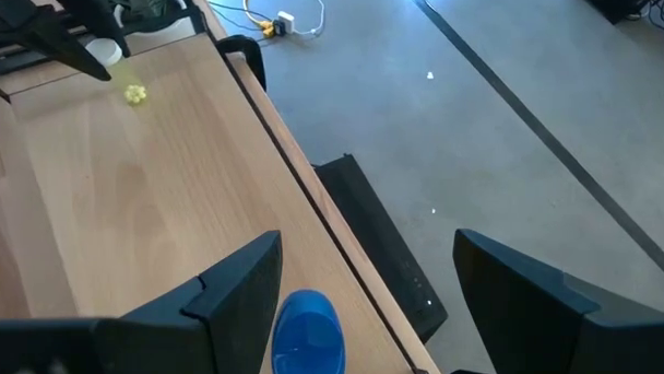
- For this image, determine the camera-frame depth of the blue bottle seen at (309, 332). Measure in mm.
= 191
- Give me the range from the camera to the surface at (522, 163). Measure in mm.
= 1582
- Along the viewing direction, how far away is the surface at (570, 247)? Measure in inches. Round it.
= 56
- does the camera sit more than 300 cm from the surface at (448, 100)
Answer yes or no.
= No.
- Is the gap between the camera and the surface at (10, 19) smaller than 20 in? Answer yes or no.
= Yes.
